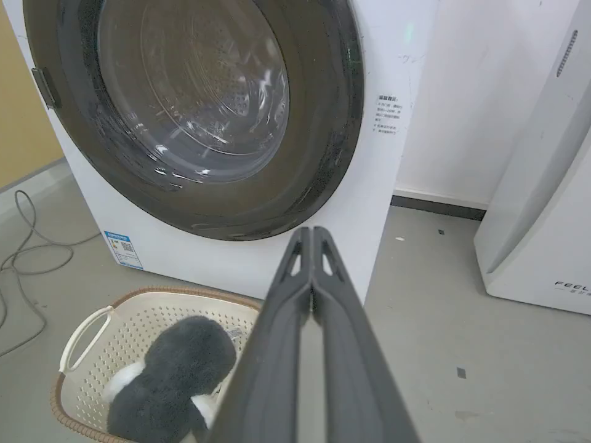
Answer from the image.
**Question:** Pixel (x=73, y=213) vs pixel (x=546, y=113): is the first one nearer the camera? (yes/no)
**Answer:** No.

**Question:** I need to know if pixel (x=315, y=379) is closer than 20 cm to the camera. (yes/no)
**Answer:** No.

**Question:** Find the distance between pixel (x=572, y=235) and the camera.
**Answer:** 54.9 cm.

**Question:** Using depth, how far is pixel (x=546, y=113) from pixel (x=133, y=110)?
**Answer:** 76.0 cm.

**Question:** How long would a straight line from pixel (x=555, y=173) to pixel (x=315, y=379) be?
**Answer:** 59.4 cm.

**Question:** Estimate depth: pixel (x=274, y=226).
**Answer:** 48.1 cm.

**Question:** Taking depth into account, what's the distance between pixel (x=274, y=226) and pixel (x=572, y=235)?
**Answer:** 57.1 cm.

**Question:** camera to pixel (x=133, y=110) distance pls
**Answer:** 50.6 cm.

